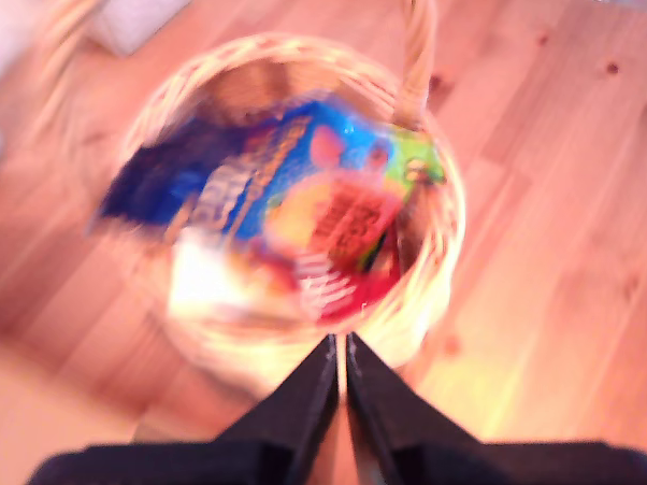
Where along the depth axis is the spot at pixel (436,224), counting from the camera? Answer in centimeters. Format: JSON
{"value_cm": 24.5}
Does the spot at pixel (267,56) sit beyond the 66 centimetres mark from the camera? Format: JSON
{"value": false}
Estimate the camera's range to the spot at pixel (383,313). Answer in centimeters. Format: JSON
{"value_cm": 22.5}
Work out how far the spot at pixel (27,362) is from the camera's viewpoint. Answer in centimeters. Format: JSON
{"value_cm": 37.0}
